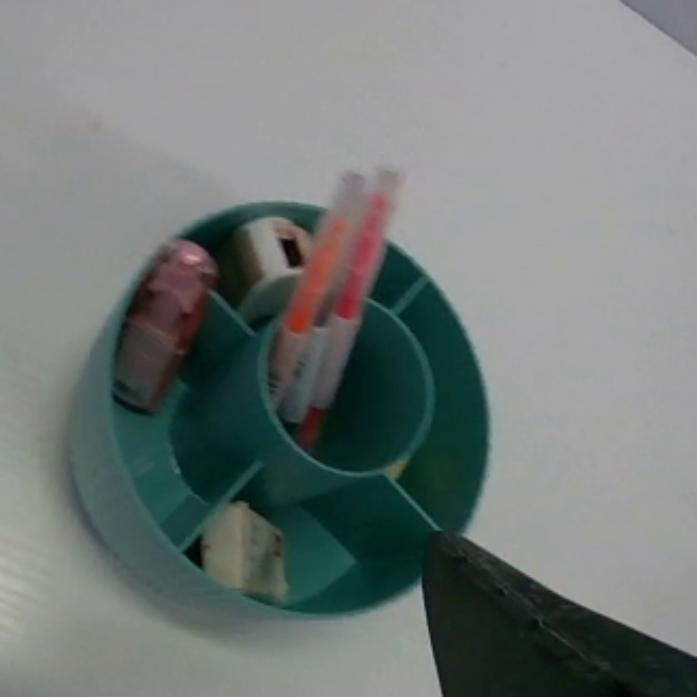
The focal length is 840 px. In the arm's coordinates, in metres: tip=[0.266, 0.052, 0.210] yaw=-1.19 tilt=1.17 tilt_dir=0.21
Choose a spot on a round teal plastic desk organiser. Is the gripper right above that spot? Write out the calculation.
Round teal plastic desk organiser: pixel (156, 474)
Going straight down, the gripper lands at: (26, 612)
Error right in the picture ≈ 0.045 m
Error up in the picture ≈ 0.054 m
Picture right, in the arm's axes = (cos(yaw), sin(yaw)) = (cos(-1.19), sin(-1.19)) = (0.372, -0.928)
Picture up, in the arm's axes = (-sin(yaw), cos(yaw)) = (0.928, 0.372)
Move = error right · picture right + error up · picture up = 0.045 · (0.372, -0.928) + 0.054 · (0.928, 0.372) = (0.067, -0.022) m
New position = tip + move = (0.266, 0.052) + (0.067, -0.022) = (0.333, 0.030) m
Length of the move = √(0.067² + (-0.022)²) = 0.071 m
Lined up (within 0.02 m)? 0.071 ≥ 0.02, so no
